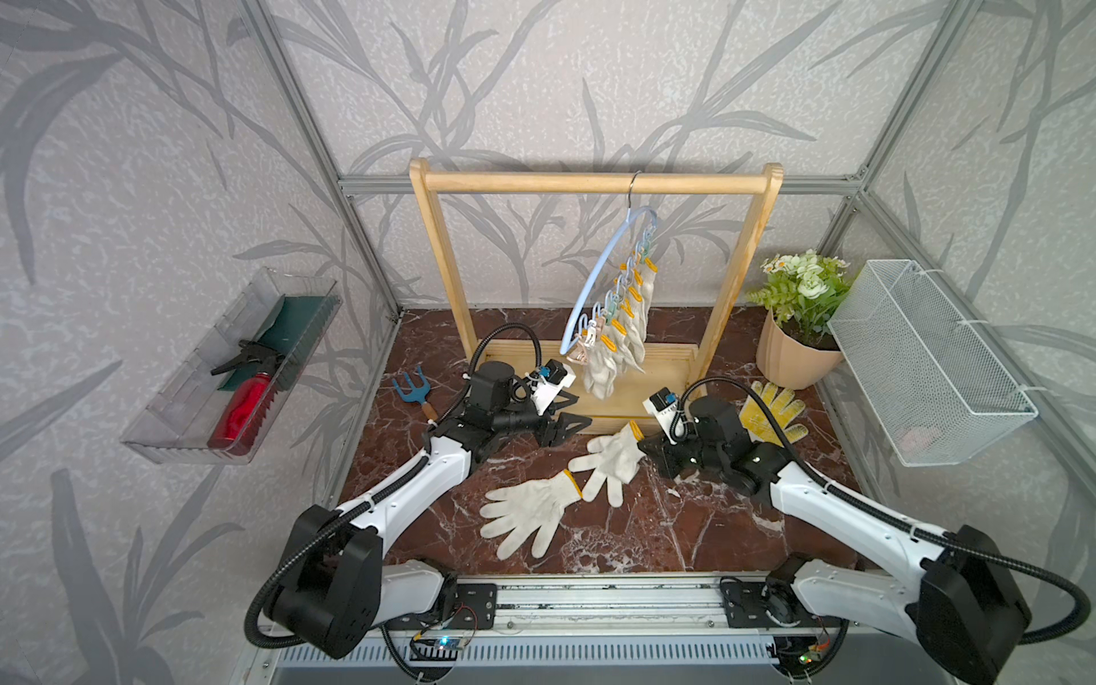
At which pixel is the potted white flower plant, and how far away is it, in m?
(796, 347), 0.910 m
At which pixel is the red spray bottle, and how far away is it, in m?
(240, 417), 0.601 m
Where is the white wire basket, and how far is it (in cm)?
(931, 383), 64.8 cm
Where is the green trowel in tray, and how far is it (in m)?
(293, 324), 0.771 m
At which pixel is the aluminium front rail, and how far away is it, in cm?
(592, 607), 76.4 cm
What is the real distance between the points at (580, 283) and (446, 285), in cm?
51.4
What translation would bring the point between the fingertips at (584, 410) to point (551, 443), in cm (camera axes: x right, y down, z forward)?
-6.0, 4.8, -5.4
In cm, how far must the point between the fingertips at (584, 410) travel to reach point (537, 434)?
10.4
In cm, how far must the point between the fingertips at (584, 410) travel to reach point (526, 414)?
12.7
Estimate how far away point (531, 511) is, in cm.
85.4
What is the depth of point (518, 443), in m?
0.957
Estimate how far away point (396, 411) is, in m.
1.012
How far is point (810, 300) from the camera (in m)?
0.855
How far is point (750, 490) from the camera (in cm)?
58.9
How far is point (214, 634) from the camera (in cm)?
66.2
